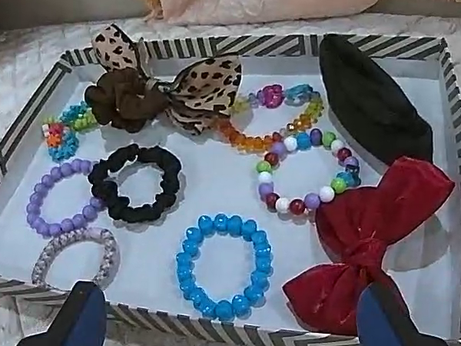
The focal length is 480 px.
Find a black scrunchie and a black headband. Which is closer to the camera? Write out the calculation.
Black scrunchie: at (137, 194), depth ~ 32.3 cm
Black headband: at (375, 98), depth ~ 27.6 cm
Comparison: 27.6 < 32.3
Closer: black headband
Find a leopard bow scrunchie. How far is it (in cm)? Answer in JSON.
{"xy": [160, 94], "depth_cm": 34.5}
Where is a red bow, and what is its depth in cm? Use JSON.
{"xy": [367, 241], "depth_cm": 23.6}
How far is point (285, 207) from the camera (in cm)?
27.9
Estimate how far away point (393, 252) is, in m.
0.251
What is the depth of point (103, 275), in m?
0.277
